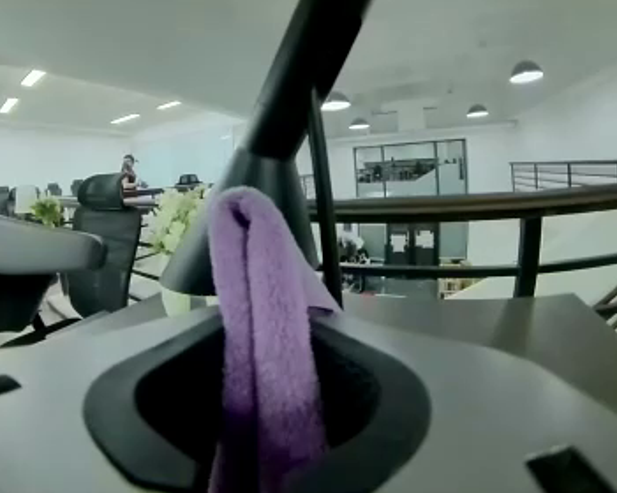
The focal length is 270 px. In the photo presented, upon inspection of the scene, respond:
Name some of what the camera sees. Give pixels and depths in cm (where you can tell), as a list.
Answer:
- lamp (288, 106): 15.1 cm
- cloth (261, 363)

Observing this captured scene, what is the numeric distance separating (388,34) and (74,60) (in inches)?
167.07

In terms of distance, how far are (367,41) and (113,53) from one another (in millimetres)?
3702

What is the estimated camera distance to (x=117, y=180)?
2.924 ft

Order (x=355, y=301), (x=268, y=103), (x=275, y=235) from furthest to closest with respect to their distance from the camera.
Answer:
1. (x=355, y=301)
2. (x=268, y=103)
3. (x=275, y=235)

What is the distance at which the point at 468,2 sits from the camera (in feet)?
7.85

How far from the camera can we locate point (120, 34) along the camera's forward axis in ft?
5.16

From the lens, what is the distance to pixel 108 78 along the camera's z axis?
1.74 m

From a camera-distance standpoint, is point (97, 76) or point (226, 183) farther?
point (97, 76)

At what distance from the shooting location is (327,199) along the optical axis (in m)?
0.17

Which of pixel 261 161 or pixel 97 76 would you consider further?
pixel 97 76

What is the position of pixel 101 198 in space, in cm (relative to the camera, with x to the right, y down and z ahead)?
(-89.1, -16.3, 92.8)

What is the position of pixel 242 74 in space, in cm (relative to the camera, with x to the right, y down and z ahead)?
(-94.7, -254.7, 330.5)

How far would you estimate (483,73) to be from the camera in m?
4.04

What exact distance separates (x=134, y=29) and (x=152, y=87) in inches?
26.89

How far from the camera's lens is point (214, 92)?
3106 mm

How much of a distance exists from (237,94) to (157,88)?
149.5 cm

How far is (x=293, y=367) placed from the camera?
0.08 m
